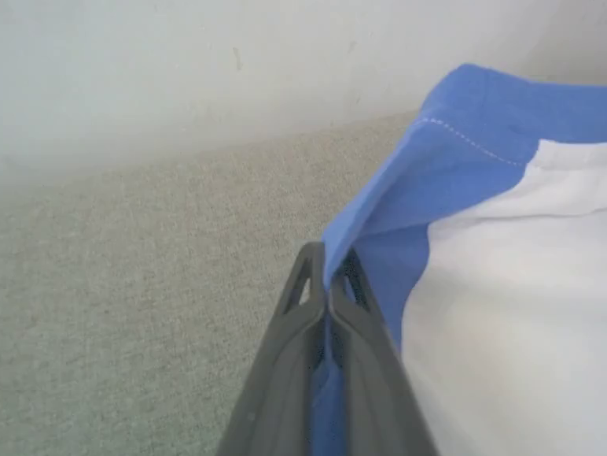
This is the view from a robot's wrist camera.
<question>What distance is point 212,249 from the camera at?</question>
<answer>Close to 22 cm.</answer>
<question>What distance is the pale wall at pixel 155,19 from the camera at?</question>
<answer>Close to 29 cm.</answer>
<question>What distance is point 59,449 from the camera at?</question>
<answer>Close to 15 cm.</answer>
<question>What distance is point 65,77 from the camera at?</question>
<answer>Close to 31 cm.</answer>
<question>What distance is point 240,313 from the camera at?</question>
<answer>Close to 19 cm.</answer>
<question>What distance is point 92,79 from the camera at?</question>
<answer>Close to 32 cm.</answer>
